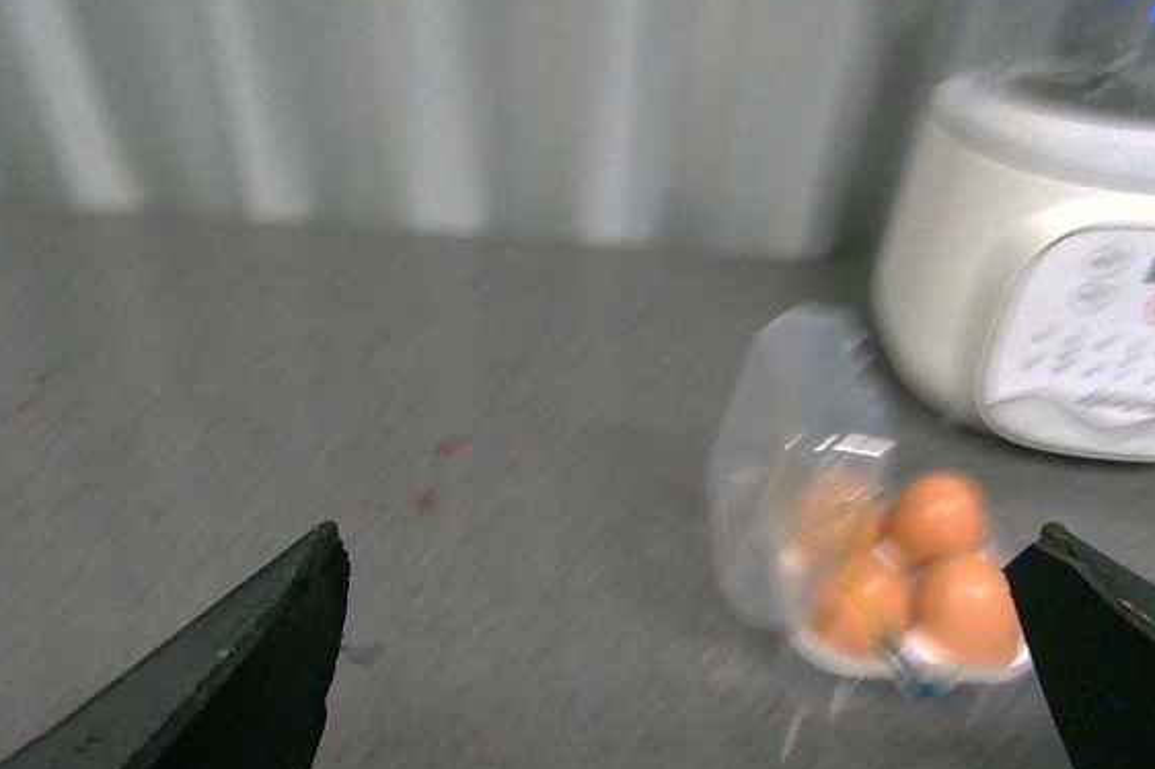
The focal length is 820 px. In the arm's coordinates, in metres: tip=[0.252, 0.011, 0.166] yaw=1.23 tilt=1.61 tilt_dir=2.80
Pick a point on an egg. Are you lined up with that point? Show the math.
Egg: at (940, 513)
Going straight down, the gripper lands: below the image
Error right in the image ≈ 0.139 m
Error up in the image ≈ 0.198 m
Image right, in the arm's axes = (cos(yaw), sin(yaw)) = (cos(1.23), sin(1.23)) = (0.334, 0.942)
Image up, in the arm's axes = (-sin(yaw), cos(yaw)) = (-0.942, 0.334)
Move = error right * image right + error up * image up = 0.139 * (0.334, 0.942) + 0.198 * (-0.942, 0.334) = (-0.140, 0.197) m
Goal = tip + move = (0.252, 0.011) + (-0.140, 0.197) = (0.112, 0.208) m
Length of the move = sqrt((-0.140)^2 + 0.197^2) = 0.242 m
Lined up (within 0.02 m)? 0.242 >= 0.02, so no
